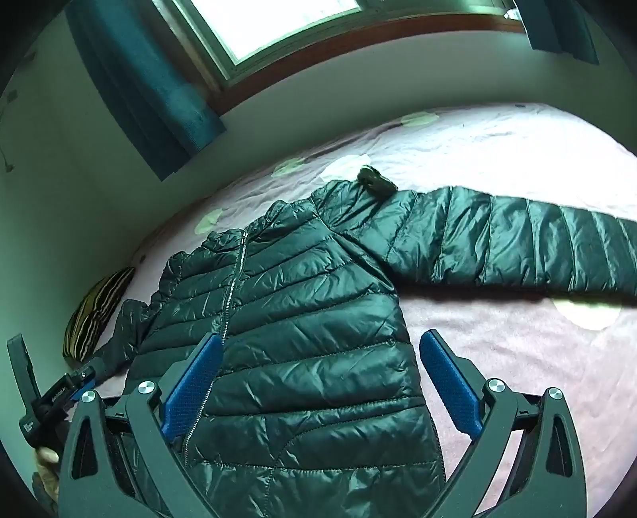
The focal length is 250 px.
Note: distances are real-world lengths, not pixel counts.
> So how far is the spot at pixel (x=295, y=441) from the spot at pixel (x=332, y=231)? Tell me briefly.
roughly 0.233 meters
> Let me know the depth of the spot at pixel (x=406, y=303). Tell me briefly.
The camera is 0.222 meters from the spot at pixel (x=406, y=303).
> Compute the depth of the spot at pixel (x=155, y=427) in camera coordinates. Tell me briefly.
Estimated at 0.048 meters.
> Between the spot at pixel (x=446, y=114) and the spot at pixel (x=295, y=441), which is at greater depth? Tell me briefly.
The spot at pixel (x=446, y=114).
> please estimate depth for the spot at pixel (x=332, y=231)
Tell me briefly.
0.303 meters from the camera.
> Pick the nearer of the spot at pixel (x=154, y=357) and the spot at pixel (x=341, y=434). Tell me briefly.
The spot at pixel (x=341, y=434), I think.
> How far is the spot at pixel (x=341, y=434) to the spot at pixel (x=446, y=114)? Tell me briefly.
About 0.698 meters.
